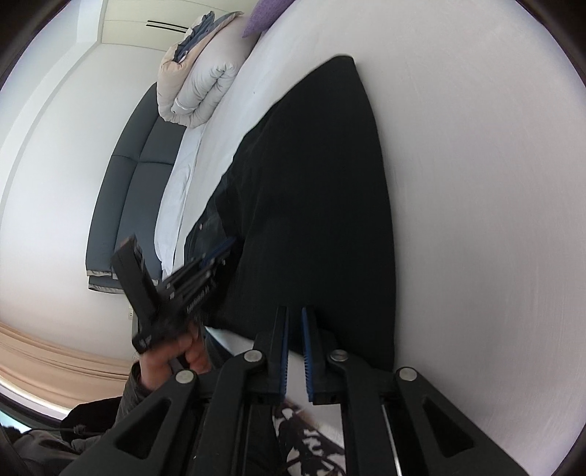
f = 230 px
[request] Which one's nearer, the surface at (229,144) or the surface at (218,103)?
[reply] the surface at (229,144)
[request] The surface at (121,234) vs the surface at (164,93), which is nearer the lens?
[reply] the surface at (164,93)
[request] Between the surface at (249,370) and the surface at (351,309), which is further from where the shot was taken?
[reply] the surface at (351,309)
[request] Let me know the depth of the surface at (293,134).
[reply] ~0.176 m
